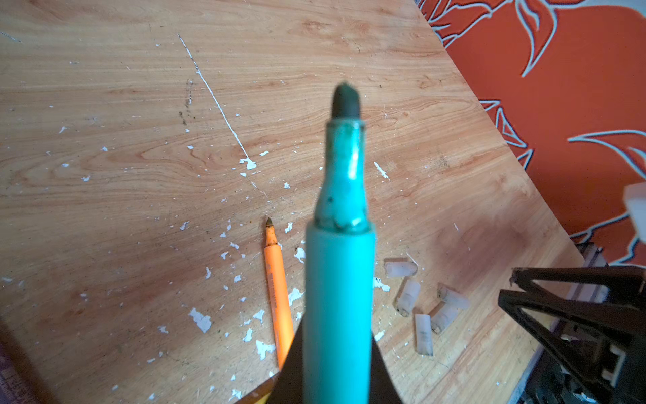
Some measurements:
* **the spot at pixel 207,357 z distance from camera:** 17.3 cm
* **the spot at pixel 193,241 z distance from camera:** 19.8 cm
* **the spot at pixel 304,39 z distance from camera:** 35.6 cm
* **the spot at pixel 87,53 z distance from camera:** 22.0 cm
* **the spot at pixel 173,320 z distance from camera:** 17.3 cm
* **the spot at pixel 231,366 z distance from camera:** 17.7 cm
